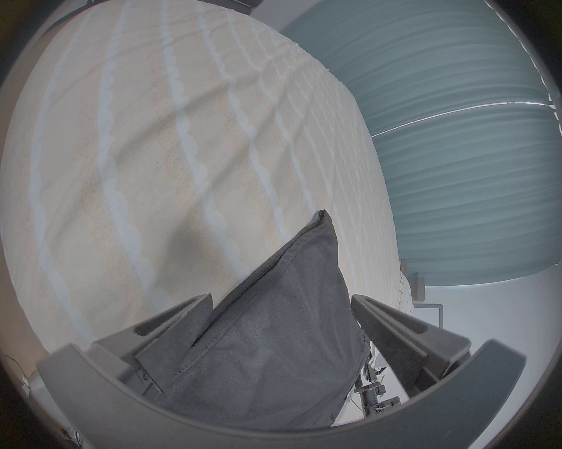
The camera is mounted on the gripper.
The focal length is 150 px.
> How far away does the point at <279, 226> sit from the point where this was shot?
19.8 cm
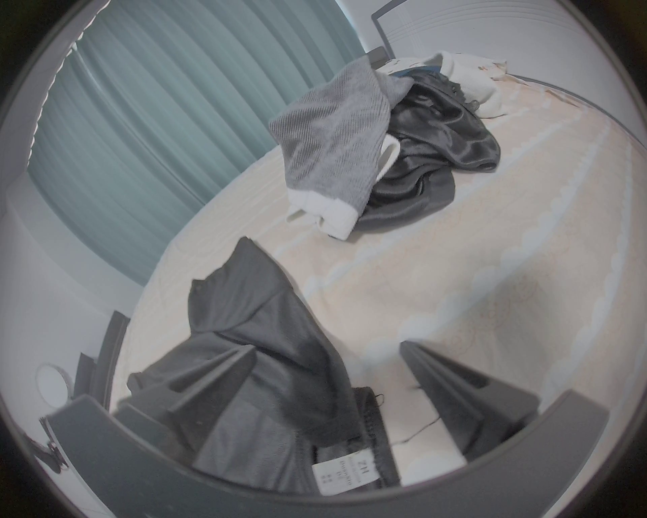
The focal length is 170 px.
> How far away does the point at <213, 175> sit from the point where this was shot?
113.3 cm
